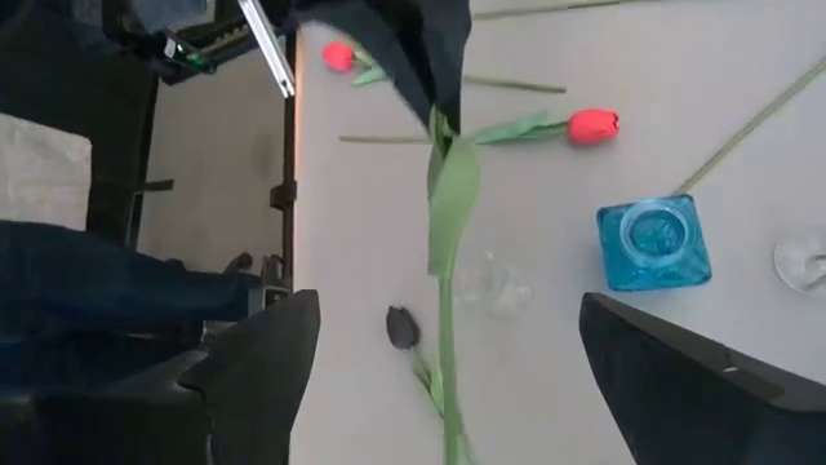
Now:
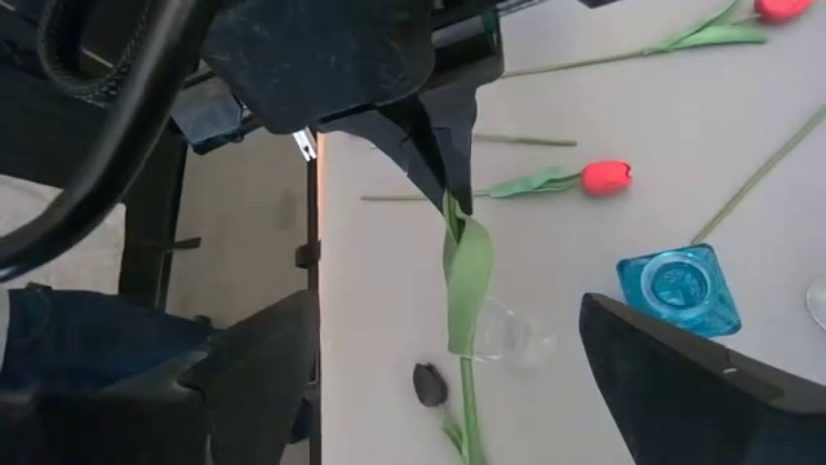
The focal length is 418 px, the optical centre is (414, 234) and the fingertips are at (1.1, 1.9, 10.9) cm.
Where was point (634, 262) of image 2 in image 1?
[614, 210]
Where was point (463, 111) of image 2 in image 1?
[458, 16]
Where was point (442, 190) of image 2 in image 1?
[429, 104]
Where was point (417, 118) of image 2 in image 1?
[406, 21]
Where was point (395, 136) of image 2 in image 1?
[381, 36]
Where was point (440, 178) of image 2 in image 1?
[429, 92]
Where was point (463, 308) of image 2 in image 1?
[446, 231]
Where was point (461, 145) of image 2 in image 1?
[453, 56]
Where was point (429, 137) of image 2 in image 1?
[418, 45]
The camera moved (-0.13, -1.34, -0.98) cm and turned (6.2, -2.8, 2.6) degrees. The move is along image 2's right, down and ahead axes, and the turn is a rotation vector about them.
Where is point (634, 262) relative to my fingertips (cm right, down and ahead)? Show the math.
Match in image 1: (614, 210)
Lens distortion: small
With the camera's turn undone = (614, 210) rotated by (-6.2, 2.8, -2.6) degrees = (639, 245)
Parallax in y = 245 - 262 = -17 px
Pixels from centre = 245 - 234 = 11 px
Depth = (focal length * move down - pixels from centre * move ahead) / parallax = (418 * (-1.34) - 11 * (-0.98)) / (-17) = (-560.12 - (-10.78)) / (-17) = -549.34 / (-17) = 32.3 cm
Right of the camera = (x - centre x) * depth / focal length = (634 - 414) * 32.3 / 418 = 17.0 cm
Down from the camera = (y - centre y) * depth / focal length = (262 - 234) * 32.3 / 418 = 2.2 cm
Offset = (right, down, depth) - fingertips = (17.0, 2.2, 32.3) - (1.1, 1.9, 10.9) = (15.9, 0.3, 21.4) cm
If I closed now, would that point be between the fingertips? no
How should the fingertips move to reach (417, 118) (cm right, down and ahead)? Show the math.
Match in image 1: (406, 21)
Lens distortion: small
With the camera's turn undone = (406, 21) rotated by (-6.2, 2.8, -2.6) degrees = (418, 75)
Parallax in y = 75 - 118 = -43 px
Pixels from centre = 75 - 234 = -159 px
Depth = (focal length * move down - pixels from centre * move ahead) / parallax = (418 * (-1.34) - (-159) * (-0.98)) / (-43) = (-560.12 - 155.82) / (-43) = -715.94 / (-43) = 16.6 cm
Right of the camera = (x - centre x) * depth / focal length = (417 - 414) * 16.6 / 418 = 0.1 cm
Down from the camera = (y - centre y) * depth / focal length = (118 - 234) * 16.6 / 418 = -4.6 cm
Offset = (right, down, depth) - fingertips = (0.1, -4.6, 16.6) - (1.1, 1.9, 10.9) = (-1.0, -6.5, 5.7) cm
If I closed now, would that point be between the fingertips? no
